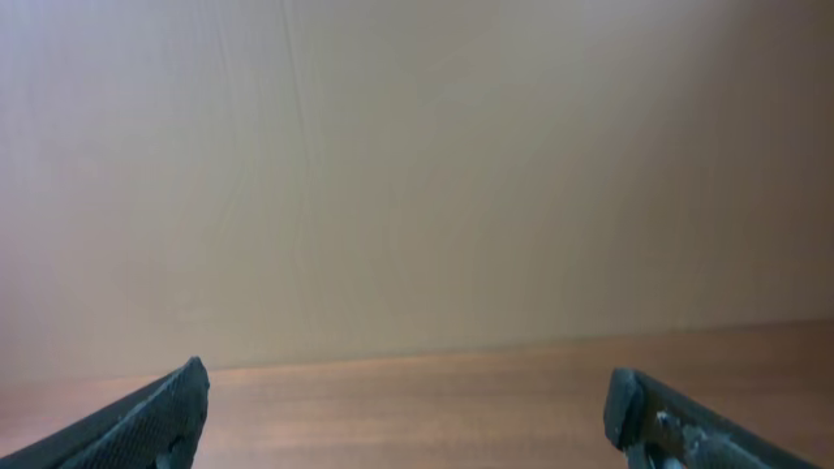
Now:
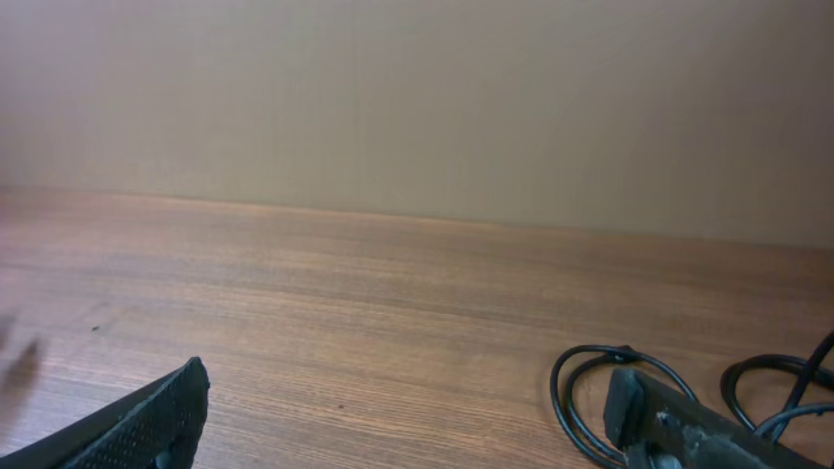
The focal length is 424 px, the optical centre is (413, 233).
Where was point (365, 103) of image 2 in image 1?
[333, 259]
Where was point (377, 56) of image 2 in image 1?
[337, 217]
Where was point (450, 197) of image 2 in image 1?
[429, 332]
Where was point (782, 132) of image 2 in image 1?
[717, 226]
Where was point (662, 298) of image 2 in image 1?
hidden
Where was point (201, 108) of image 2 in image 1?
[177, 286]
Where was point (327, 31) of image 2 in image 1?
[289, 203]
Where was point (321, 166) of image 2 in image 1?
[299, 322]
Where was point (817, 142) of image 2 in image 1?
[750, 230]
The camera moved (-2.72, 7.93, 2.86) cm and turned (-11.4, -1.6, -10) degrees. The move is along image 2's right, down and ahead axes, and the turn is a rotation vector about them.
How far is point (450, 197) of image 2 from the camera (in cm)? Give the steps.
Same point in image 1: (429, 332)
Lens distortion: small
Without the rotation = (429, 332) rotated by (11.4, 1.6, 10) degrees = (431, 249)
Disparity in y = 249 - 197 = 52 px
Pixels from centre = 249 - 233 = 16 px
Depth = (focal length × move down - pixels from centre × move ahead) / disparity = (424 × 7.93 - 16 × 2.86) / 52 = (3362.32 - 45.76) / 52 = 3316.56 / 52 = 63.8 cm
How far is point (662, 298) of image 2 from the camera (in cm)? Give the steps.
Same point in image 1: hidden, so can't triangulate
Depth ≈ 45.6 cm
